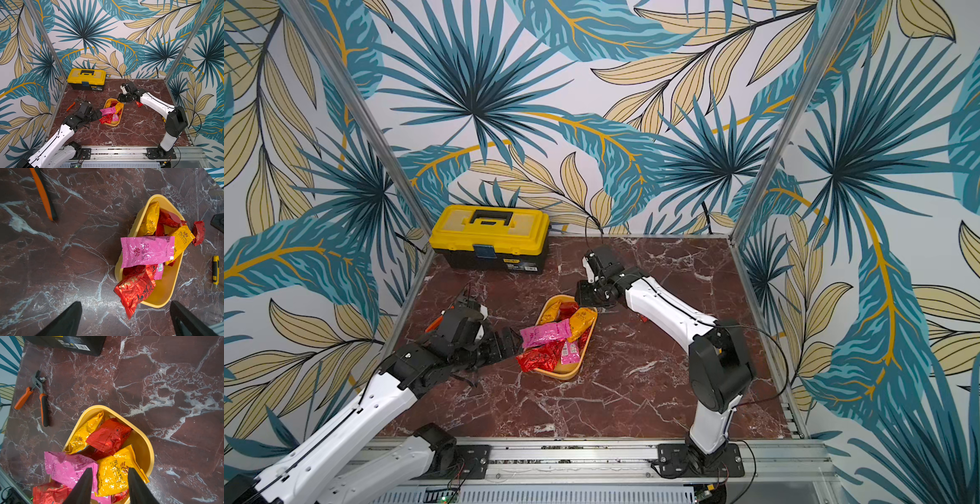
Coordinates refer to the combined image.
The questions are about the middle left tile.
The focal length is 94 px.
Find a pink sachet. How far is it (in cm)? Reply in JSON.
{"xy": [147, 251], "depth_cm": 17.8}
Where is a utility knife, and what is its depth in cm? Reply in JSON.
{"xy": [216, 270], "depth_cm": 47.0}
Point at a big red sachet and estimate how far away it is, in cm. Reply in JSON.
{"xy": [135, 290], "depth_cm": 16.5}
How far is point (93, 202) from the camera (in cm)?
22.5
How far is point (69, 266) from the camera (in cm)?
19.9
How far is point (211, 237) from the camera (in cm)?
48.7
